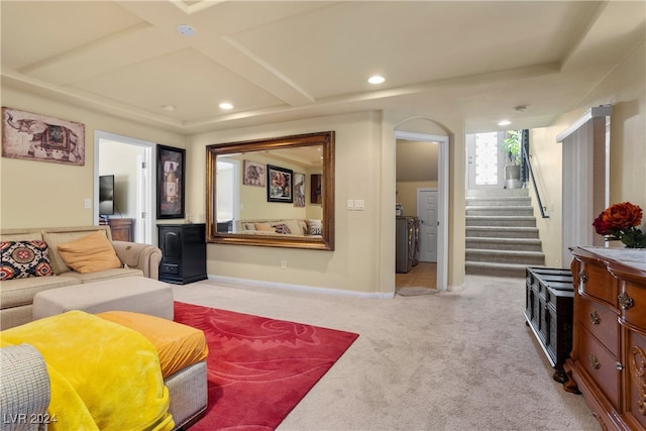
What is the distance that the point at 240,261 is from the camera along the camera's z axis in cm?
479

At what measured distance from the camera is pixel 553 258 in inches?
189

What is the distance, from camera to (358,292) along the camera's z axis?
13.1ft

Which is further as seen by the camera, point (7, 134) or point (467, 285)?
point (467, 285)

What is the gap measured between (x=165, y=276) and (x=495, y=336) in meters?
4.31

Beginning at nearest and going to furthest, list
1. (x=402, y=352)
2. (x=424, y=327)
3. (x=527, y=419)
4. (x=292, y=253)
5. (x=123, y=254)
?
(x=527, y=419) < (x=402, y=352) < (x=424, y=327) < (x=123, y=254) < (x=292, y=253)

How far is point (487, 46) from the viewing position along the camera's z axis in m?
2.51

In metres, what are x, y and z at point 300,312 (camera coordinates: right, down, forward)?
(-0.24, 1.03, 3.38)

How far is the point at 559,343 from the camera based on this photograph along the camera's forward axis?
2.04 meters

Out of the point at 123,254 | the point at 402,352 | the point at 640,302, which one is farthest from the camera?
the point at 123,254

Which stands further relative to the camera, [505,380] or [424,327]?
[424,327]

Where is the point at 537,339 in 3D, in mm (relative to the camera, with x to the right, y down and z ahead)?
(1700, 984, 2531)

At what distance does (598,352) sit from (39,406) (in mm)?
2290

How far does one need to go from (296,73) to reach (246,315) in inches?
95.8

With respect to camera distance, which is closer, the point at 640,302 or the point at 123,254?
the point at 640,302

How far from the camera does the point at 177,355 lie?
1541mm

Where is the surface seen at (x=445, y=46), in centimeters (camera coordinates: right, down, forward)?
(97, -133, 251)

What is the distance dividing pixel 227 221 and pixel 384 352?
10.8 feet

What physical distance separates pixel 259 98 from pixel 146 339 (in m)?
3.03

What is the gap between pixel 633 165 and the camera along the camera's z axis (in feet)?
7.63

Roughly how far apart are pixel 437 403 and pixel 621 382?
834 millimetres

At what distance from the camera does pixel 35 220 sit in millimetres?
3496

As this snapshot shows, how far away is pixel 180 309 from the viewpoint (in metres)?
3.43
